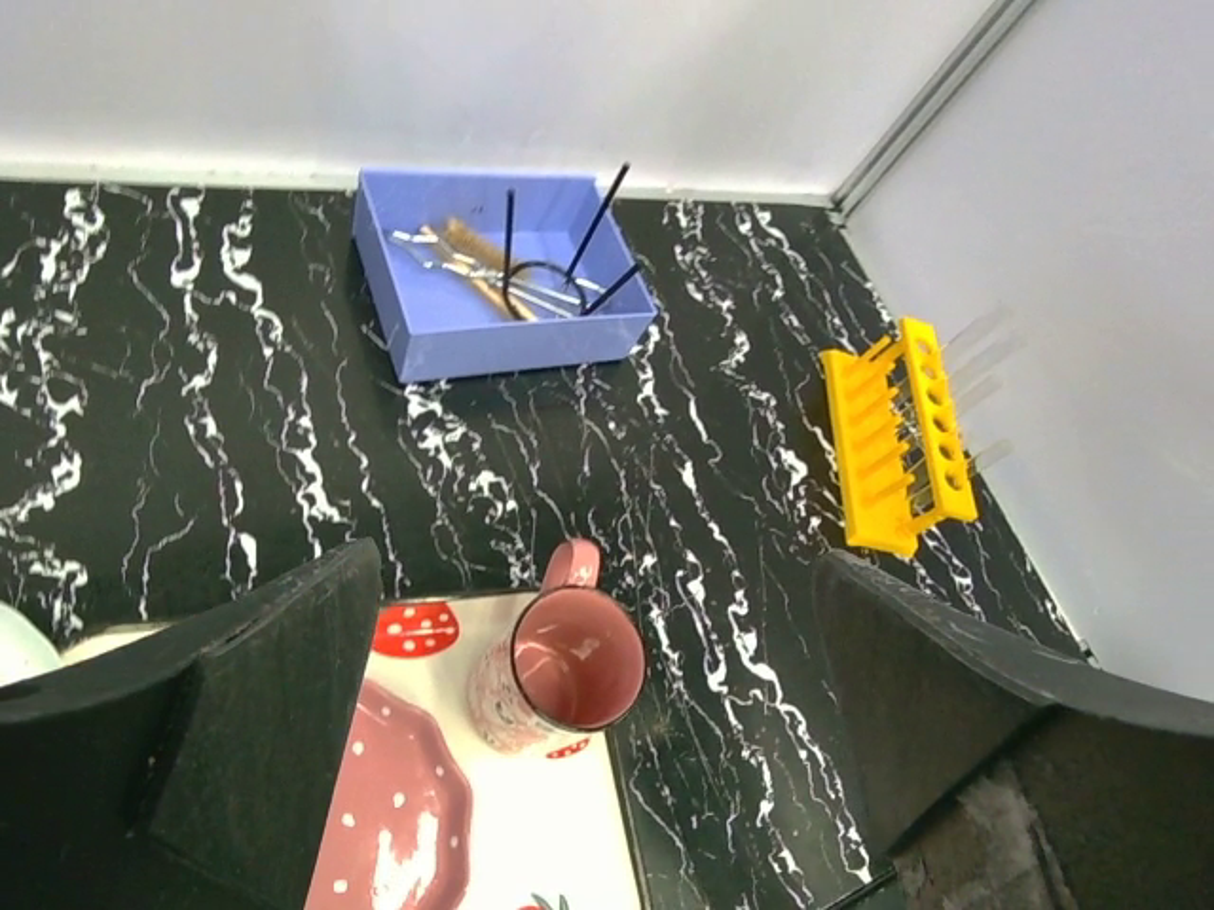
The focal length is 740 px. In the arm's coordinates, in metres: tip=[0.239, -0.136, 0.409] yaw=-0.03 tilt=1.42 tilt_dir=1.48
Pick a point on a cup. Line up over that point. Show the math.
Cup: pixel (562, 677)
Spot straight below the gripper: (372, 786)
Error right in the image ≈ 0.121 m
Error up in the image ≈ 0.080 m
Image right, in the arm's axes = (cos(yaw), sin(yaw)) = (cos(-0.03), sin(-0.03)) = (1.000, -0.030)
Image up, in the arm's axes = (-sin(yaw), cos(yaw)) = (0.030, 1.000)
Move = error right * image right + error up * image up = 0.121 * (1.000, -0.030) + 0.080 * (0.030, 1.000) = (0.123, 0.076) m
New position = tip + move = (0.239, -0.136) + (0.123, 0.076) = (0.362, -0.060) m
Length of the move = sqrt(0.123^2 + 0.076^2) = 0.145 m
Lined up already (within 0.02 m)? 0.145 >= 0.02, so no
